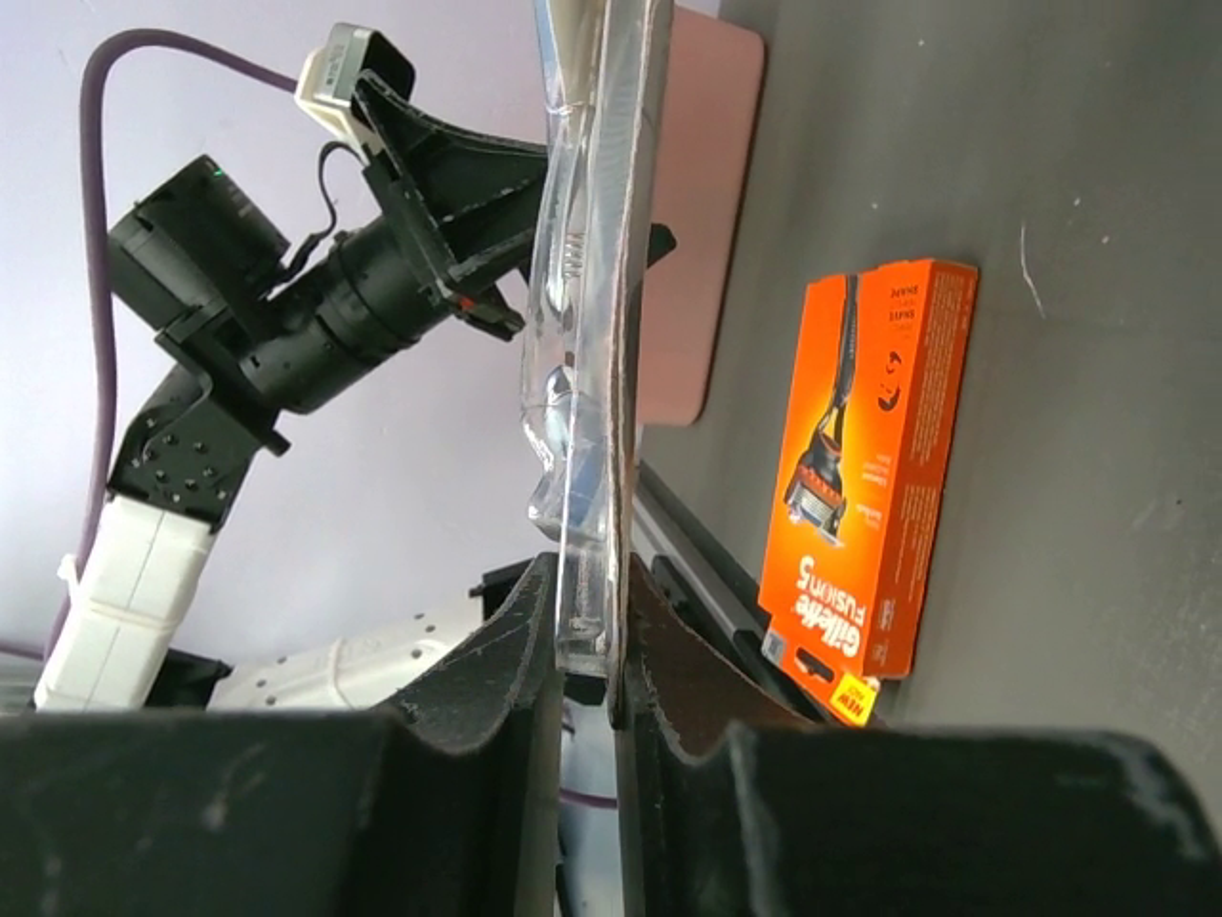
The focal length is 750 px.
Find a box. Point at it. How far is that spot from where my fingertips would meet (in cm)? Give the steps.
Where the fingertips would meet: pixel (592, 566), depth ≈ 14.9 cm
Box: pixel (884, 333), depth ≈ 32.3 cm
Ahead = object depth - fingertip depth = 32.3 - 14.9 = 17.4 cm
Right of the fingertips ≈ 12.2 cm
Down from the fingertips ≈ -7.7 cm
Straight-line distance = sqrt(ahead^2 + right^2 + down^2) = sqrt(17.4^2 + 12.2^2 + (-7.7)^2) = 22.6 cm
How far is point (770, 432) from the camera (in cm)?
46.8
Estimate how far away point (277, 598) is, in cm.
78.4
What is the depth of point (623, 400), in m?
0.106
